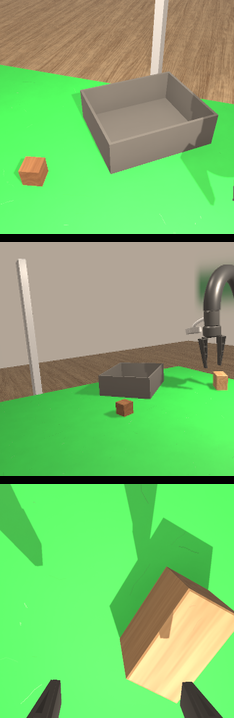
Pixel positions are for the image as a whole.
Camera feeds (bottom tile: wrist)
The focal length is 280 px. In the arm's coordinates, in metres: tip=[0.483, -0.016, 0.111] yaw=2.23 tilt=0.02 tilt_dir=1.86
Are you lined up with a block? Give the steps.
Block: pixel (174, 634)
Where the gripper would land: (111, 619)
Offset right in the picture ~ 0.039 m
Offset up in the picture ~ 0.016 m, ignoring height (the point only appears below the landing spot because of the viewpoint)
Picture right, in the arm's axes = (cos(yaw), sin(yaw)) = (cos(2.23), sin(2.23)) = (-0.612, 0.790)
Picture up, in the arm's axes = (-sin(yaw), cos(yaw)) = (-0.790, -0.612)
Move = offset right * picture right + offset up * picture up = 0.039 * (-0.612, 0.790) + 0.016 * (-0.790, -0.612) = (-0.037, 0.021) m
Goal = tip + move = (0.483, -0.016) + (-0.037, 0.021) = (0.446, 0.005) m
Distance to move = sqrt((-0.037)**2 + 0.021**2) = 0.043 m
Lined up (within 0.02 m)? 0.043 >= 0.02, so no
